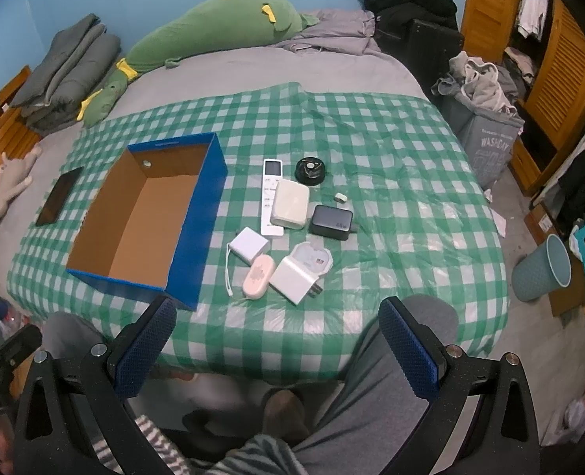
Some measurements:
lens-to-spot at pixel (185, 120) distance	61.9 cm.
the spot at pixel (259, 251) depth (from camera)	39.2 cm.
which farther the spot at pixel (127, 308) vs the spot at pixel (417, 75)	The spot at pixel (417, 75).
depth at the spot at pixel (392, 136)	53.6 cm.
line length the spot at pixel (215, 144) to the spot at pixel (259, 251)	21.5 cm.
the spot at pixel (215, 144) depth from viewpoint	41.3 cm.
